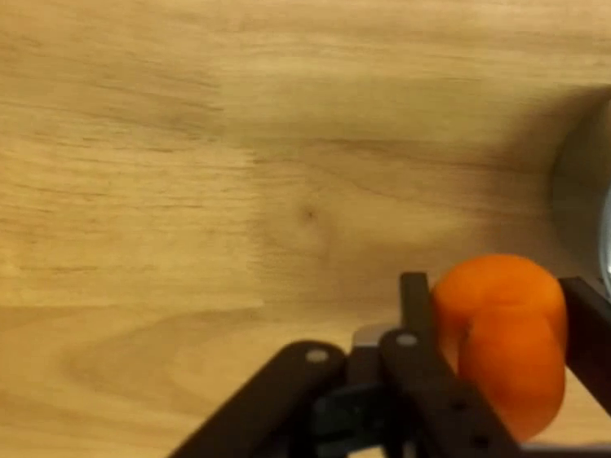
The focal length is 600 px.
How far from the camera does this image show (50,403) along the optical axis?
30.0 centimetres

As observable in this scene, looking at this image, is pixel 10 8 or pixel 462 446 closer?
pixel 462 446

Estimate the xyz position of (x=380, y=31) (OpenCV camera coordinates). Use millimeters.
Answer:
(30, -78, 237)

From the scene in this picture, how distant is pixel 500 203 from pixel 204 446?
190 millimetres

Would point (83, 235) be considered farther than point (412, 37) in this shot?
Yes

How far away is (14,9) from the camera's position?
0.826 feet

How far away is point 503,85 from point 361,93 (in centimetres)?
5.8

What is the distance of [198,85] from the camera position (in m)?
0.251

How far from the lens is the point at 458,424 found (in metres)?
0.089

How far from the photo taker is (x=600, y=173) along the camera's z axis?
0.191 meters

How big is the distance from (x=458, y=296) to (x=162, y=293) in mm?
167

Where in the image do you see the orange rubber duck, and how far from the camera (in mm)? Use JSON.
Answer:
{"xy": [514, 352], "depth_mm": 130}

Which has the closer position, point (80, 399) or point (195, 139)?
point (195, 139)

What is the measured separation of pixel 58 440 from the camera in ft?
1.003

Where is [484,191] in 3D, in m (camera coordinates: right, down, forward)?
(0.077, -0.016, 0.250)

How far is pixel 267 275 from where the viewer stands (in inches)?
10.66

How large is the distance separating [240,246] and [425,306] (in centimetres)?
14.0

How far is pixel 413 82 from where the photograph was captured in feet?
0.791
